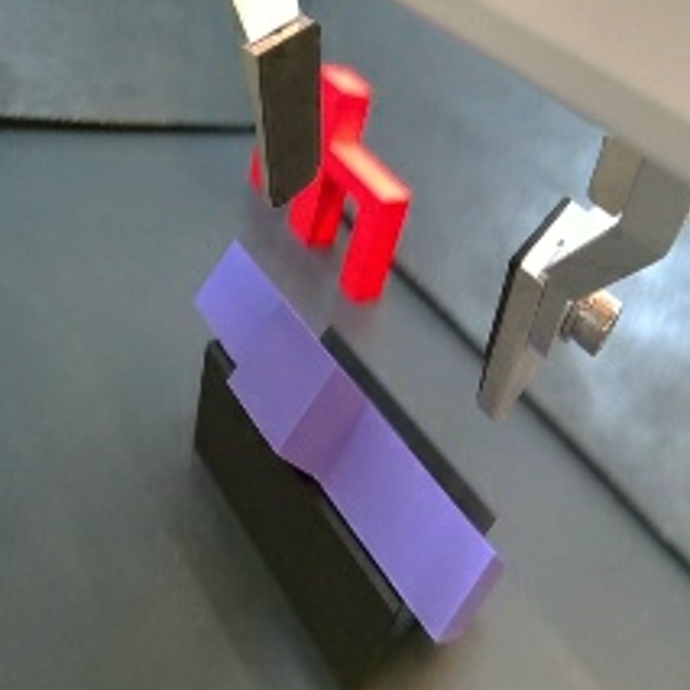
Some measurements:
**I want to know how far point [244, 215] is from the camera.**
It's 423 mm away.

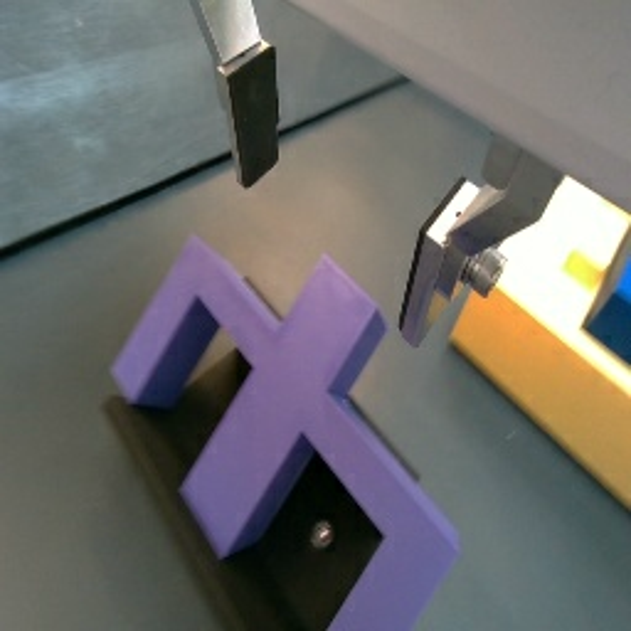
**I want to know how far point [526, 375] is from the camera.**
It's 243 mm away.

